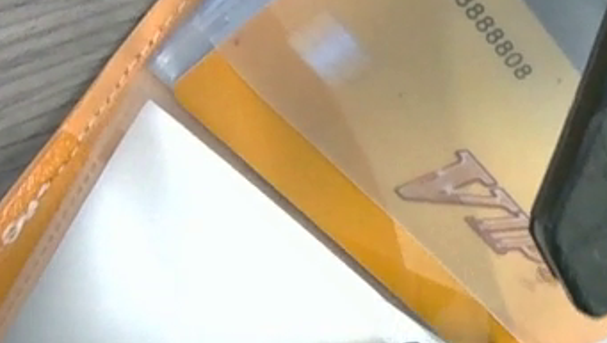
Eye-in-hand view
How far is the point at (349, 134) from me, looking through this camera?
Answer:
128mm
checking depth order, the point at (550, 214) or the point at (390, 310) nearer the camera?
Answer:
the point at (550, 214)
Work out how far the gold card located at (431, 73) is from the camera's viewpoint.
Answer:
124mm
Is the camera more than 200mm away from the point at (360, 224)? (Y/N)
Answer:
N
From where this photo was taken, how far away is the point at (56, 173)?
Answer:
126mm
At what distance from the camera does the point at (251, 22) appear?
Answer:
130mm
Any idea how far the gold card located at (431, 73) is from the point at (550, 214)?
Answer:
57mm
